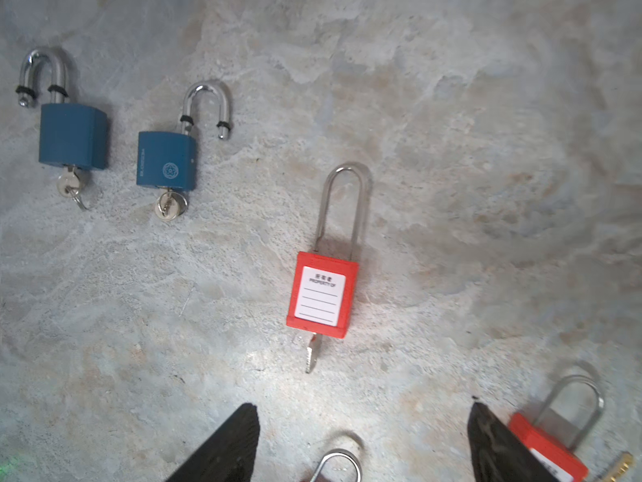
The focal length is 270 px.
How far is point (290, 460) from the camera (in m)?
0.198
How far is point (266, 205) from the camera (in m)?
0.194
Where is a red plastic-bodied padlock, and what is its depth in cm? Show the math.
Pixel: (325, 277)
Edges: (297, 261), (358, 272)
Apparent size = √((358 - 297)² + (272 - 261)²) = 62 px
Actual size ≈ 3.9 cm
Distance = focal length · actual size / apparent size = 270 · 3.9 / 62 = 17.0 cm
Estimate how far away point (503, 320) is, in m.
0.178
